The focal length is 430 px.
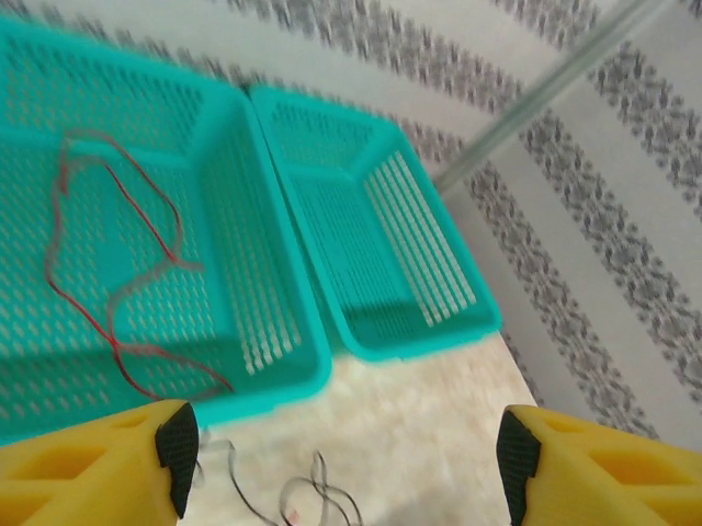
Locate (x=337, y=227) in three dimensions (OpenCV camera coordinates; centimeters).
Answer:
(-0.9, -5.5, 60.9)

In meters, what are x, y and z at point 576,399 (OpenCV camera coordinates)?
(0.377, 0.215, 0.693)

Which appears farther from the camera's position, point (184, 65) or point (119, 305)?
point (184, 65)

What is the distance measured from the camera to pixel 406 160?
0.634m

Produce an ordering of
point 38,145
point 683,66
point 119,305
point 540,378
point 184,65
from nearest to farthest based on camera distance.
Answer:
point 119,305 → point 38,145 → point 184,65 → point 683,66 → point 540,378

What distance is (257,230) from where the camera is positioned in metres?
0.419

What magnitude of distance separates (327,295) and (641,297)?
20.06 inches

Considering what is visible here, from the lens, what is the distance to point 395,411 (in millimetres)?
500

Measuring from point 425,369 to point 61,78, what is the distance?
50.8 cm

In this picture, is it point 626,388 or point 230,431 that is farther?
point 626,388

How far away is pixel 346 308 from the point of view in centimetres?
53.6

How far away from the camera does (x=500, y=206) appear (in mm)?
794

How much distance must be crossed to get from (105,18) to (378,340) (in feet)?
1.459

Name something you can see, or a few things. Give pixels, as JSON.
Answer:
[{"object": "single red cable", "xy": [115, 344]}]

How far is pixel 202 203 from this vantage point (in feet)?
1.580

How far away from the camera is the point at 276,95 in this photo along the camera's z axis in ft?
1.694

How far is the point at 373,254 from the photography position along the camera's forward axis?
621 millimetres

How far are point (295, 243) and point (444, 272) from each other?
262 millimetres
